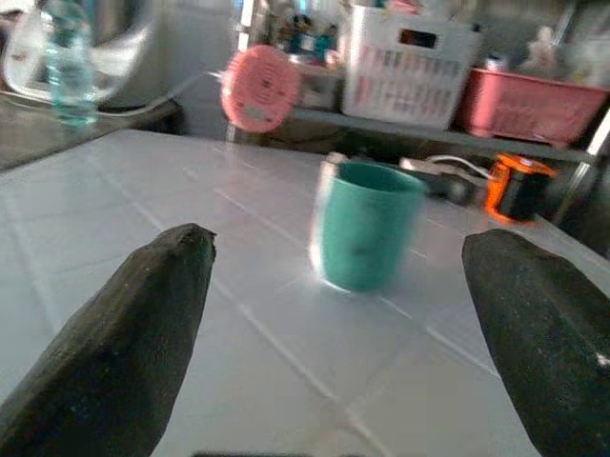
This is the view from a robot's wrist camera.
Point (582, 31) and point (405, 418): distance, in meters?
around 1.063 m
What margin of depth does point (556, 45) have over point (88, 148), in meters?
around 0.351 m
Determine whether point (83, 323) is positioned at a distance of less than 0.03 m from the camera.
no
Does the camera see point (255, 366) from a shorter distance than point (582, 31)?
yes
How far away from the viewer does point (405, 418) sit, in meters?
around 0.214 m
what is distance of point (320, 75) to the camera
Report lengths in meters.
around 0.754 m
